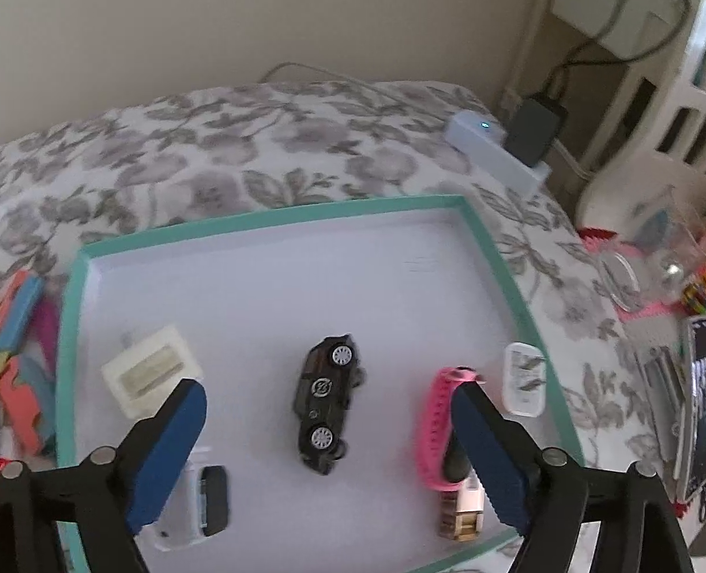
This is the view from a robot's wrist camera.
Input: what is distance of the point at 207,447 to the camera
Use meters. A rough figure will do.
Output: 0.17 meters
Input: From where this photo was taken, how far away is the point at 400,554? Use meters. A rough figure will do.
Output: 0.16 meters
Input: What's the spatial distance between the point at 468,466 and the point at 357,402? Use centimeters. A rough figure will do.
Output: 8 centimeters
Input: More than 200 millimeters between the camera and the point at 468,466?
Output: no
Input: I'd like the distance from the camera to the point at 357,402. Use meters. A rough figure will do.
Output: 0.20 meters
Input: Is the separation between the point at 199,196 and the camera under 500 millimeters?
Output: yes
